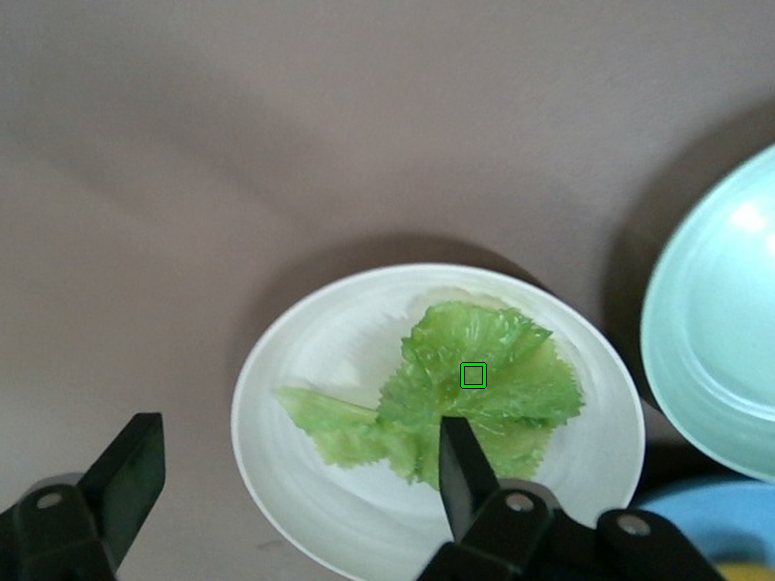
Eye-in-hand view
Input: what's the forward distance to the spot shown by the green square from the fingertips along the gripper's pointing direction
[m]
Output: 0.127
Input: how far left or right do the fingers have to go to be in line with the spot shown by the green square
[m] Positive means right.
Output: +0.083
